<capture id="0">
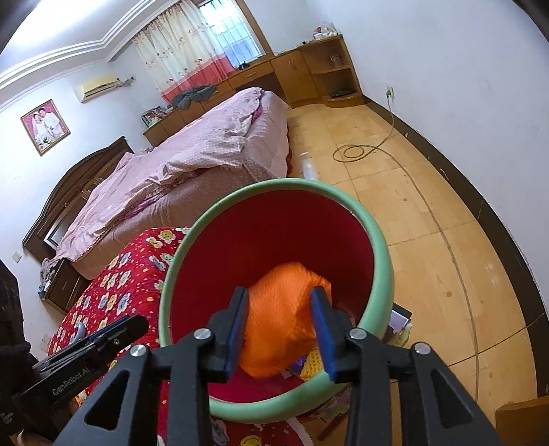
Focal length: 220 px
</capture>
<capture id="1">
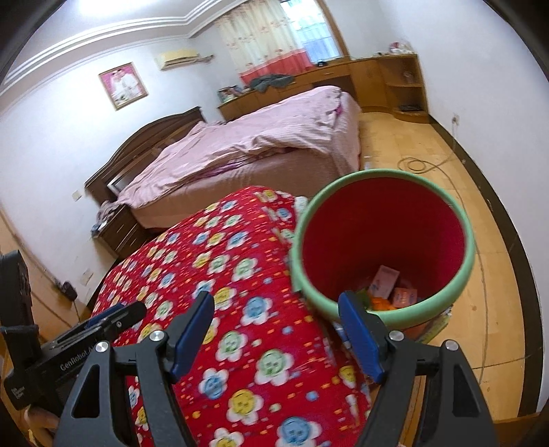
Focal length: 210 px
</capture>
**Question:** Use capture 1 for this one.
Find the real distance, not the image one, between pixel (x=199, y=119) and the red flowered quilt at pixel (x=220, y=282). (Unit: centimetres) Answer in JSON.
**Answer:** {"value_cm": 332}

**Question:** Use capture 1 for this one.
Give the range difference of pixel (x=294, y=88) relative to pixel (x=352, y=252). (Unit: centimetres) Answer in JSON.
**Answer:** {"value_cm": 214}

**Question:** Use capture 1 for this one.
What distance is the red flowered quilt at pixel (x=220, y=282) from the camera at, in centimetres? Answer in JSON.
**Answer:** {"value_cm": 30}

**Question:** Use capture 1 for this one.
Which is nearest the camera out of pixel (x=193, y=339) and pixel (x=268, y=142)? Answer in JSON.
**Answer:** {"value": "pixel (x=193, y=339)"}

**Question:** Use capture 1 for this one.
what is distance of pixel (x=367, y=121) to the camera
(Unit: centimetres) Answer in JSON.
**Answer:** {"value_cm": 212}

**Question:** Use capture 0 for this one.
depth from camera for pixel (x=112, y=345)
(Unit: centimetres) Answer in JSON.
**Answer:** {"value_cm": 11}

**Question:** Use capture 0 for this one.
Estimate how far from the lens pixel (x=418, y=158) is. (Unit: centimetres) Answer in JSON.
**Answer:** {"value_cm": 106}

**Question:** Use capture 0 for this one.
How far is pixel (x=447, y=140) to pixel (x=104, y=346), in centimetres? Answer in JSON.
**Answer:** {"value_cm": 121}

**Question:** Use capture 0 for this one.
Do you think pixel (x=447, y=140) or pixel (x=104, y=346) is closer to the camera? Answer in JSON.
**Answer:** {"value": "pixel (x=104, y=346)"}

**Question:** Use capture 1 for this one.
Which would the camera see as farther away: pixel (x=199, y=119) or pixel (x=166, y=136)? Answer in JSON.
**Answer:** {"value": "pixel (x=199, y=119)"}

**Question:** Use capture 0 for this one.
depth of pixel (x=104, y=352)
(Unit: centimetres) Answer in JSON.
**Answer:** {"value_cm": 10}

